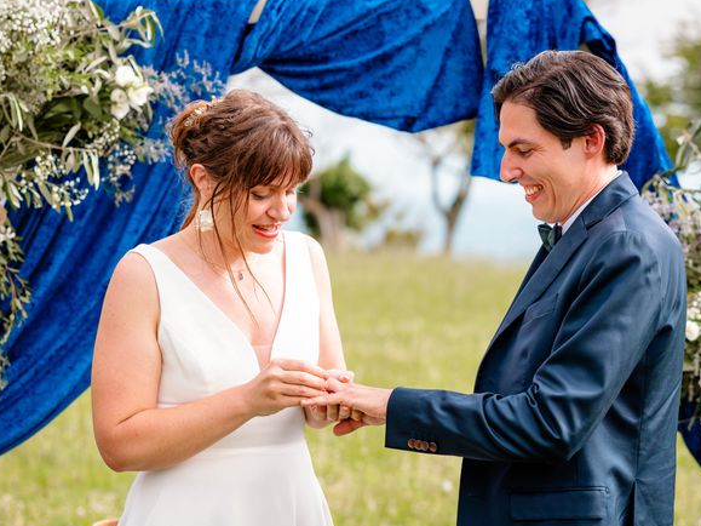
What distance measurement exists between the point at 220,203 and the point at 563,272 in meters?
0.91

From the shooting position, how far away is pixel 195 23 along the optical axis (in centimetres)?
403

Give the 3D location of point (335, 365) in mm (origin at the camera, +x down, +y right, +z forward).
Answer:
(296, -42, 3028)

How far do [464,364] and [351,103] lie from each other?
5444 mm

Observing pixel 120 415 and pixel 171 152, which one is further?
pixel 171 152

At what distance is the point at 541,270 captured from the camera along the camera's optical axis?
256 cm

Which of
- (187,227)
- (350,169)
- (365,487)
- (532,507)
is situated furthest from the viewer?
(350,169)

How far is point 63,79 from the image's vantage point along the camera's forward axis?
3388 millimetres

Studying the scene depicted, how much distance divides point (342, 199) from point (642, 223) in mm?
19444

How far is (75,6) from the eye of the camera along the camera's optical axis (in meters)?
3.53

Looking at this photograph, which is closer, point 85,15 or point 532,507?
point 532,507

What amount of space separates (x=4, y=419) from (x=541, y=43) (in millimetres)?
2528

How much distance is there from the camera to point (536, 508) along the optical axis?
246cm

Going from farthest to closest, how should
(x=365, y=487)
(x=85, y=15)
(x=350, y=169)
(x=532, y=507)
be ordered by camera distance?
(x=350, y=169)
(x=365, y=487)
(x=85, y=15)
(x=532, y=507)

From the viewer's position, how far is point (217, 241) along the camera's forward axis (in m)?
2.89

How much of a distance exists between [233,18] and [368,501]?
3400 millimetres

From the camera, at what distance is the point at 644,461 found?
8.13 ft

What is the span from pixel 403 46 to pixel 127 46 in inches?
42.5

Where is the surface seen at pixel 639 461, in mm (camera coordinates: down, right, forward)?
(469, 686, 2471)

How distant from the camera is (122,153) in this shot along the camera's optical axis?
12.3 ft

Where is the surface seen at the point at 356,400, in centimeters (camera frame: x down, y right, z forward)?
(35, 2, 264)

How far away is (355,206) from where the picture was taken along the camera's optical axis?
22297 millimetres
